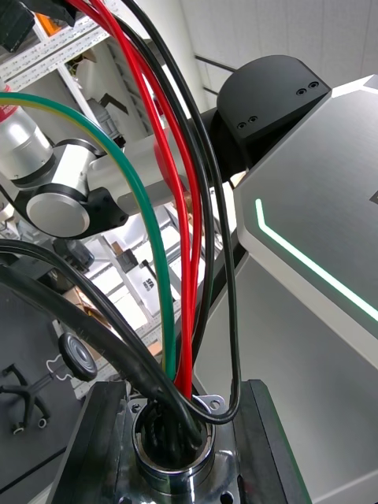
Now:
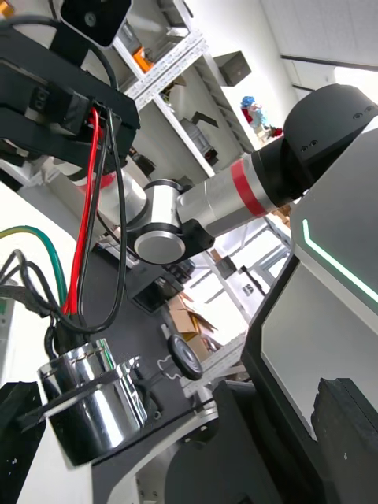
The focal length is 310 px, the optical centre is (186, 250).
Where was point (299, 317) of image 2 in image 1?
[247, 323]
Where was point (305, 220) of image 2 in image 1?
[258, 200]
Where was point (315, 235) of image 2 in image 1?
[270, 219]
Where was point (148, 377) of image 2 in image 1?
[33, 381]
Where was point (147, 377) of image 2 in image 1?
[33, 382]
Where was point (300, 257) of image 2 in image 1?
[248, 248]
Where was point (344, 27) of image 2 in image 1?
[252, 43]
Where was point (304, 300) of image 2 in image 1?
[253, 301]
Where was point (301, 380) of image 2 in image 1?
hidden
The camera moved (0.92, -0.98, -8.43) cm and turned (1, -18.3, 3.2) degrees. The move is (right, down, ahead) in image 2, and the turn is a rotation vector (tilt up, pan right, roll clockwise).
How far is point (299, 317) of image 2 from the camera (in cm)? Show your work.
Match in image 1: (247, 323)
Lens distortion: small
Without the rotation = (247, 323) rotated by (-1, 18.3, -3.2) degrees = (366, 332)
Shift in x = 366 - 299 = 67 px
Pixels from centre = 366 - 186 = 180 px
Depth = (focal length × move right - pixels from centre × move ahead) / shift = (310 × 0.92 - 180 × (-8.43)) / 67 = (285.2 - (-1517.4)) / 67 = 1802.6 / 67 = 26.9 cm
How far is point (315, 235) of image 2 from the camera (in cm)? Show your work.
Match in image 1: (270, 219)
Lens distortion: small
Without the rotation = (270, 219) rotated by (-1, 18.3, -3.2) degrees = (388, 212)
Shift in x = 388 - 315 = 73 px
Pixels from centre = 388 - 186 = 202 px
Depth = (focal length × move right - pixels from centre × move ahead) / shift = (310 × 0.92 - 202 × (-8.43)) / 73 = (285.2 - (-1702.86)) / 73 = 1988.06 / 73 = 27.2 cm
